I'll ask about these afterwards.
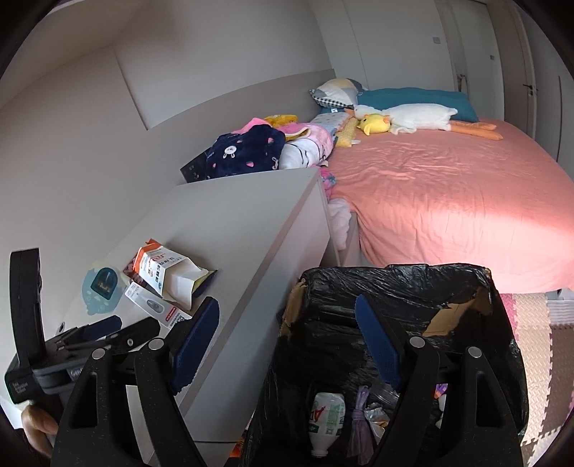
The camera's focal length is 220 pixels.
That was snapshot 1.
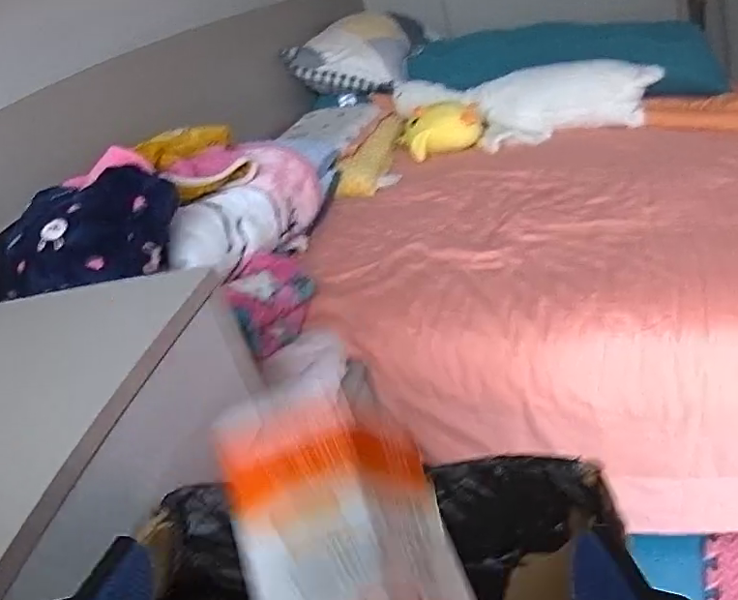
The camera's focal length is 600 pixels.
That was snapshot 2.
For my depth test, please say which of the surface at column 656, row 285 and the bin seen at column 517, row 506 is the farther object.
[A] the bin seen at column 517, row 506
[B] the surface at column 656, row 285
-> [B]
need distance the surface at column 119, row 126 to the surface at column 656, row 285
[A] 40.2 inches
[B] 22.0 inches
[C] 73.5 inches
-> [A]
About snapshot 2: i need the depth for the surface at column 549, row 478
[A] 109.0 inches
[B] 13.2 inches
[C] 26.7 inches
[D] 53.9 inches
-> [B]
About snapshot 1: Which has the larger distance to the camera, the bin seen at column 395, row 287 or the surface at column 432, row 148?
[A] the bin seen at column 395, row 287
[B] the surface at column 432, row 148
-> [B]
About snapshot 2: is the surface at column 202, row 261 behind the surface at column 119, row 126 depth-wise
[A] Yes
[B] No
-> [B]
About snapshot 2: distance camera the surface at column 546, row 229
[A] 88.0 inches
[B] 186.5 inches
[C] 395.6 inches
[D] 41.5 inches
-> [D]
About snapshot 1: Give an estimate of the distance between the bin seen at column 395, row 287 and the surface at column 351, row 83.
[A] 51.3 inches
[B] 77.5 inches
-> [B]
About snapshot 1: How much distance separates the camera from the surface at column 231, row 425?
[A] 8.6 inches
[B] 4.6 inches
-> [A]
